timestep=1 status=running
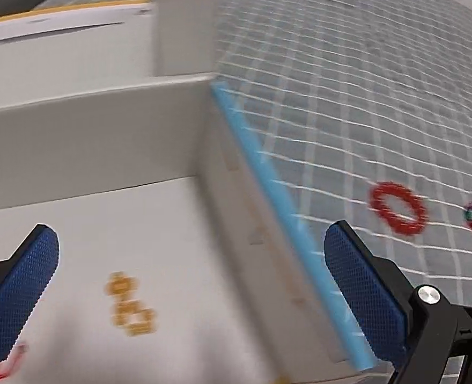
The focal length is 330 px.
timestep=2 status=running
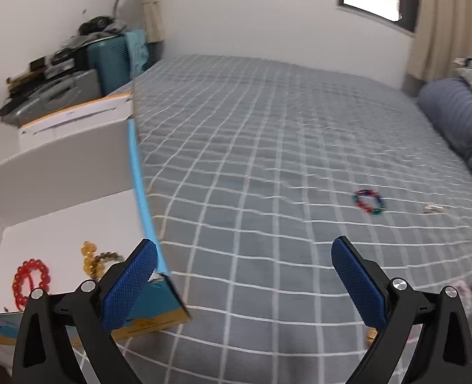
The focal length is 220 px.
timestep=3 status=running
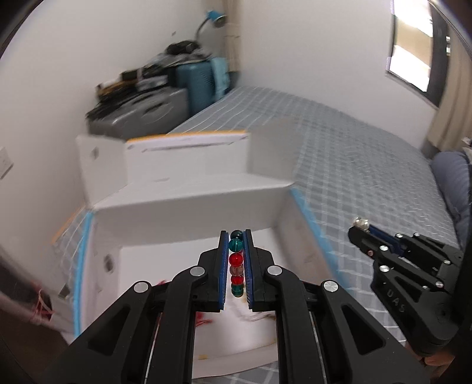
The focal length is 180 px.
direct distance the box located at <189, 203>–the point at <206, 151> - 23.9 centimetres.
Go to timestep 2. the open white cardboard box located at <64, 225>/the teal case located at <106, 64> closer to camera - The open white cardboard box.
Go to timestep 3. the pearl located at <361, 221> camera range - 14.9 centimetres.
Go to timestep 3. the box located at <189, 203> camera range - 26.4 centimetres.
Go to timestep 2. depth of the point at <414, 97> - 84.0 centimetres.
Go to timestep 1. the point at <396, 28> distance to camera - 72.0 centimetres.
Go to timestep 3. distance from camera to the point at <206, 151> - 46.7 centimetres.
